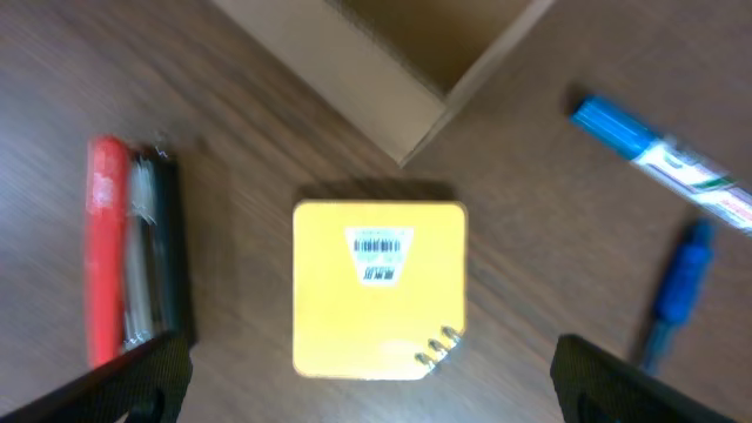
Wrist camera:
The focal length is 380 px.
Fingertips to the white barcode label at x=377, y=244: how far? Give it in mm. Close to 82 mm.
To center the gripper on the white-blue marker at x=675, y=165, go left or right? Easy: right.
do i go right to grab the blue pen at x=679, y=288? yes
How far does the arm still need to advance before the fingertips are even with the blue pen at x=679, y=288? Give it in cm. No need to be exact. Roughly 8 cm.
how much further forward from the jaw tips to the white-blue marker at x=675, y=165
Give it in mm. Roughly 104 mm ahead of the tips.
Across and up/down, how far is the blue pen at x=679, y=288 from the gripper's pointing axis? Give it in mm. It's 152 mm to the right and 41 mm down.
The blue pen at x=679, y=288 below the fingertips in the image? No.
